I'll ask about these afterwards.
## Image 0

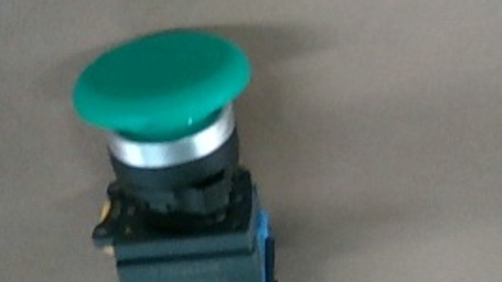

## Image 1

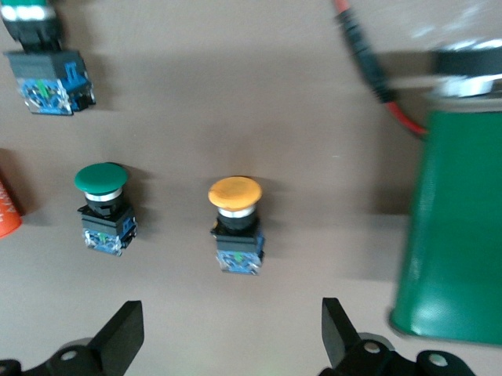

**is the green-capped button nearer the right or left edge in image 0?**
Left.

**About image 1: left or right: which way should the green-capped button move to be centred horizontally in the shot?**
Right.

